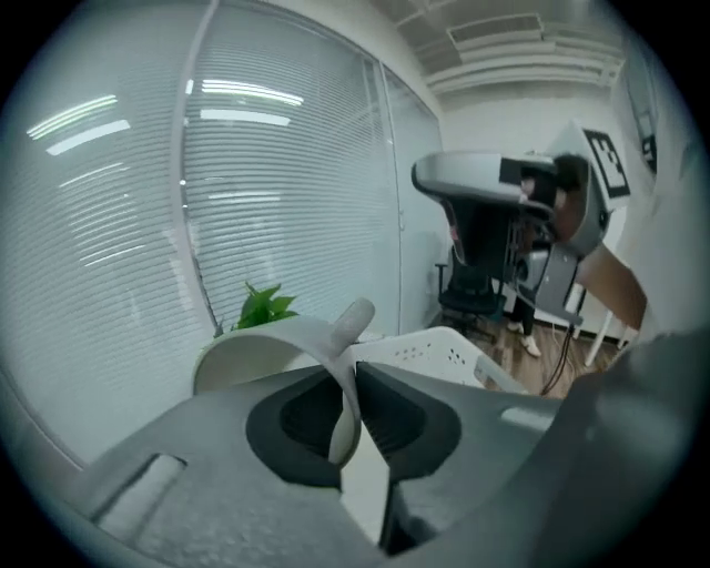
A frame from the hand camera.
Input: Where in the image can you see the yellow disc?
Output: Not found
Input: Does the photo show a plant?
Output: Yes
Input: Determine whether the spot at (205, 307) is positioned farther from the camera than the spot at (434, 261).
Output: No
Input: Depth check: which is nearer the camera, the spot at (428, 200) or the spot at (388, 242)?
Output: The spot at (388, 242)
